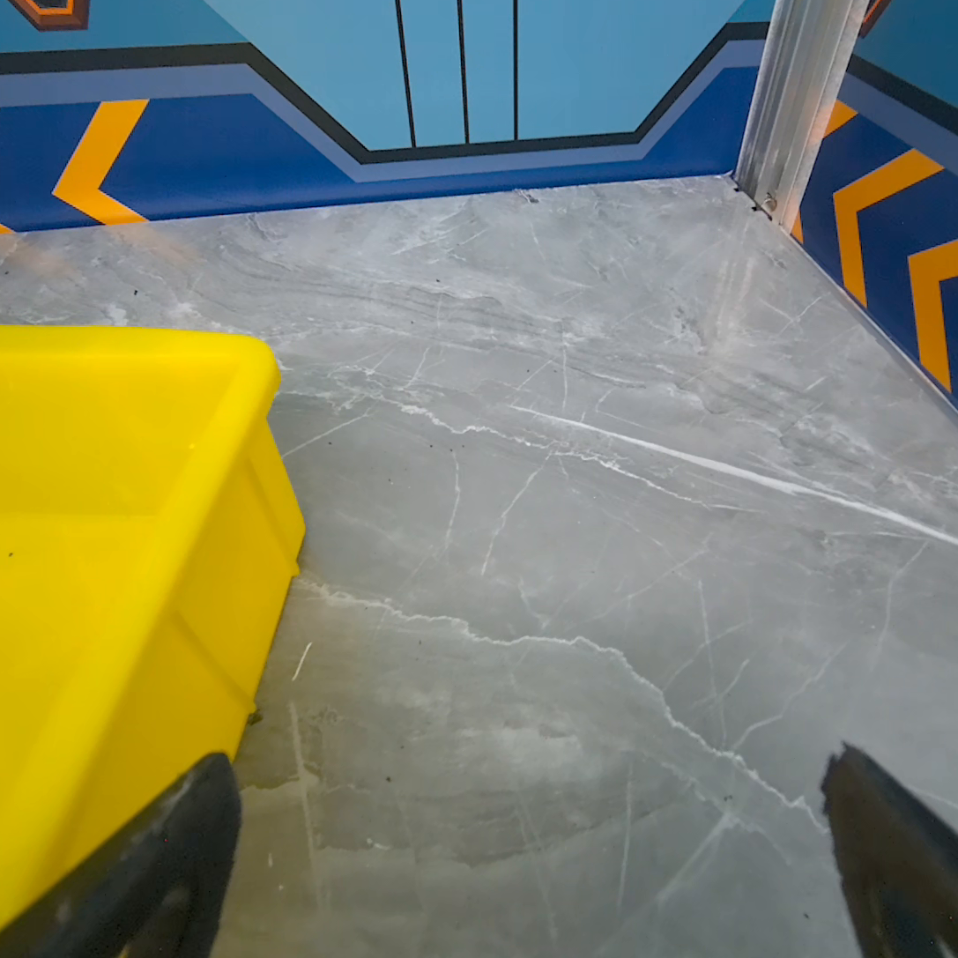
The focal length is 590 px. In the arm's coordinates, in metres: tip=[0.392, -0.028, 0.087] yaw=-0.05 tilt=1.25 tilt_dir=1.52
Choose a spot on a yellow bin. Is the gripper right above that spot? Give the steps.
Yellow bin: pixel (7, 527)
Going straight down, the gripper lands at: (535, 894)
Gap right in the image: about -0.186 m
Gap up in the image: about 0.096 m
Image right, in the arm's axes = (cos(yaw), sin(yaw)) = (cos(-0.05), sin(-0.05)) = (0.999, -0.050)
Image up, in the arm's axes = (-sin(yaw), cos(yaw)) = (0.050, 0.999)
Move = gap right * image right + gap up * image up = -0.186 * (0.999, -0.050) + 0.096 * (0.050, 0.999) = (-0.181, 0.105) m
Target = tip + move = (0.392, -0.028) + (-0.181, 0.105) = (0.211, 0.077) m
Distance to move = sqrt((-0.181)^2 + 0.105^2) = 0.209 m
Lined up (within 0.02 m)? 0.209 >= 0.02, so no
